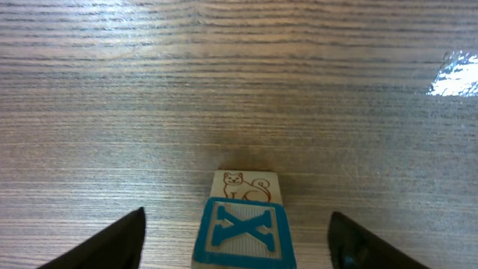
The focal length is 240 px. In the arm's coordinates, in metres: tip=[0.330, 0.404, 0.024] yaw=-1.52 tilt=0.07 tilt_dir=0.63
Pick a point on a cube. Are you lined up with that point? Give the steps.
Cube: pixel (244, 240)
Where the gripper would land: (239, 178)
Offset right in the image ≈ 0.003 m
Offset up in the image ≈ 0.009 m, ignoring height (the point only appears below the landing spot because of the viewpoint)
Image right, in the arm's axes = (cos(yaw), sin(yaw)) = (cos(-1.52), sin(-1.52)) = (0.051, -0.999)
Image up, in the arm's axes = (-sin(yaw), cos(yaw)) = (0.999, 0.051)
Move = offset right × image right + offset up × image up = 0.003 × (0.051, -0.999) + 0.009 × (0.999, 0.051) = (0.009, -0.003) m
Goal = tip + move = (0.330, 0.404) + (0.009, -0.003) = (0.339, 0.401) m
Distance to move = √(0.009² + (-0.003)²) = 0.009 m
Lined up (within 0.02 m)? 0.009 < 0.02, so yes
